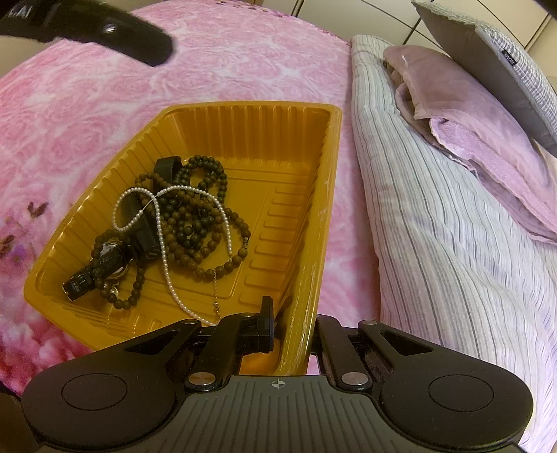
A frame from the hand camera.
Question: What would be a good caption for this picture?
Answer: A yellow bin of beaded strands rests on a pink patterned cover.

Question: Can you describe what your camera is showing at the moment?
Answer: I'm looking down at a mustard-yellow bin holding strings of dark beads, a strand of white beads and some black objects. It sits on a pink patterned cover, with striped fabric and pillows to the right. My black gripper is at the bottom of the view, and a blurry dark object hangs at the top left.

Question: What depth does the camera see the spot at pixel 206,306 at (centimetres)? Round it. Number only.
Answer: 17

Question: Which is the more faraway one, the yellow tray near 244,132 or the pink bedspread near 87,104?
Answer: pink bedspread

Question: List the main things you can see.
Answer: Yellow bin, dark beads, white beads, pink patterned cover, striped fabric, pillows, black gripper

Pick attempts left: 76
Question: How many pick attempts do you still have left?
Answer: I have 76 pick attempts left.

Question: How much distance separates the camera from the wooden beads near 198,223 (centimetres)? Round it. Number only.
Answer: 22

